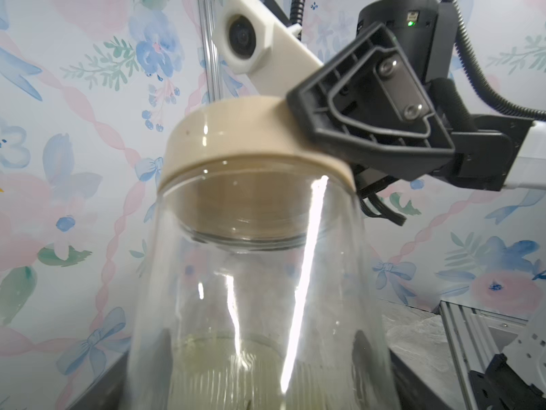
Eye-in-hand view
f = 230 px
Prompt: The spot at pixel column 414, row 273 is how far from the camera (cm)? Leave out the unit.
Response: 67.8

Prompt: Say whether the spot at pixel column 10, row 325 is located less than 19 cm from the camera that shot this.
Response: no

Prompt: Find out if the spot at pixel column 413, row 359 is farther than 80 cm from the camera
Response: no

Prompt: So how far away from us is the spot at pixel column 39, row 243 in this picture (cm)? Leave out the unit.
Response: 39.7

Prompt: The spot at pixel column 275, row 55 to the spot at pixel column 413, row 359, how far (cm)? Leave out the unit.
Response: 64.6

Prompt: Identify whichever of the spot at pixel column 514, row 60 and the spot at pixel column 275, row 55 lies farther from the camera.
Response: spot at pixel column 514, row 60

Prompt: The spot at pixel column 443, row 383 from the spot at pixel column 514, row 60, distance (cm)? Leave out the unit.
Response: 62.2

